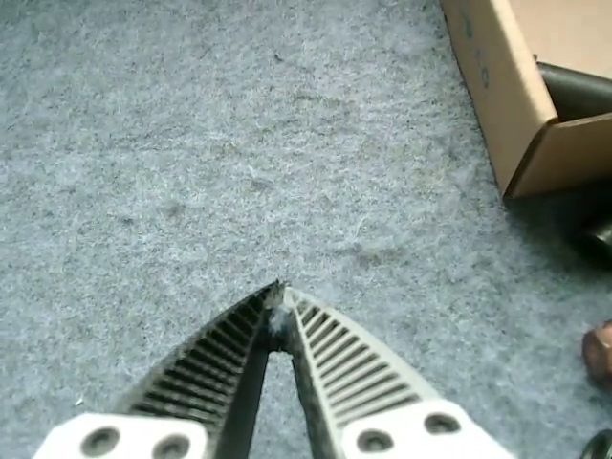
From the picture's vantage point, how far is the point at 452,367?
0.480 ft

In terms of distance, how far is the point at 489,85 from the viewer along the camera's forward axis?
0.152m

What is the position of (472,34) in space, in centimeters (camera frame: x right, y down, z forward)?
(6.1, -7.1, 15.9)

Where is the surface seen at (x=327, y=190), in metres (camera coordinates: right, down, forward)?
(0.009, -0.016, 0.180)

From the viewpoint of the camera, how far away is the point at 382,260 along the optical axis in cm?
16.4

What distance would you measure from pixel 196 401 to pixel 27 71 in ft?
0.825

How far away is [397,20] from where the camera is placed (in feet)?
0.667

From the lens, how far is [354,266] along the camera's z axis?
0.166m

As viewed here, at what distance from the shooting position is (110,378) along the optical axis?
0.567 ft

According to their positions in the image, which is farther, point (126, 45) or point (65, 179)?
point (126, 45)

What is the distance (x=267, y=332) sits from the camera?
116 millimetres

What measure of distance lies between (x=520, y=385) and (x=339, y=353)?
0.253ft

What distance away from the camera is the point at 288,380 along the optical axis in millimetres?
157

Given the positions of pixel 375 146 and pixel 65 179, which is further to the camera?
pixel 65 179

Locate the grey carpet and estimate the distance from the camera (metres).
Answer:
[192,143], 0.205 metres

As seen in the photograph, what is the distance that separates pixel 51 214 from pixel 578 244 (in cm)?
22.5

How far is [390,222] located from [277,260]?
4.7 cm
